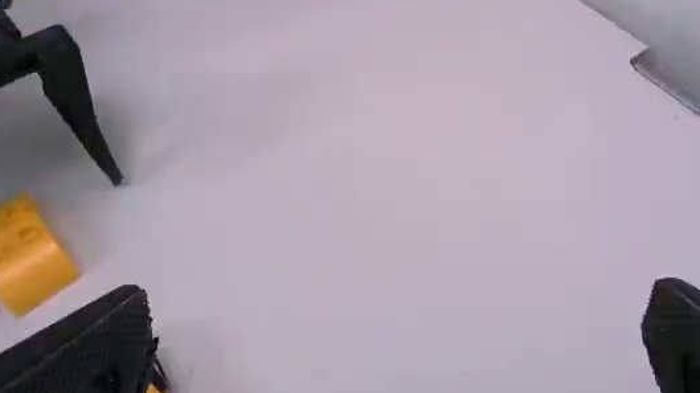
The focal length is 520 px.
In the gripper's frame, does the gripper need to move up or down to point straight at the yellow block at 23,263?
Down
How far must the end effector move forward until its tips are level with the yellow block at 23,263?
Around 11.9 centimetres
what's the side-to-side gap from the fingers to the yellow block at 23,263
Left 18.0 centimetres
